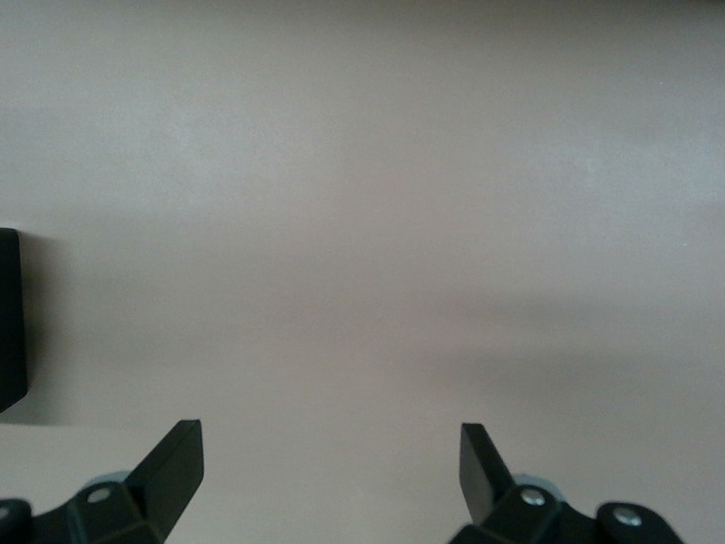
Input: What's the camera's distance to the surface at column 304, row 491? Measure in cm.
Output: The depth is 57.6 cm.
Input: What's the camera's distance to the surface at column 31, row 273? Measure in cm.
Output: The depth is 53.9 cm.
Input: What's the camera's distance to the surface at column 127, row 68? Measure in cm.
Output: The depth is 50.3 cm.
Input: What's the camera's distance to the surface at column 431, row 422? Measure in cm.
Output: The depth is 55.9 cm.
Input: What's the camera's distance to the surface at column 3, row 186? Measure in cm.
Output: The depth is 52.4 cm.
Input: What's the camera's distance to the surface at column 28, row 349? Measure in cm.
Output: The depth is 55.3 cm.
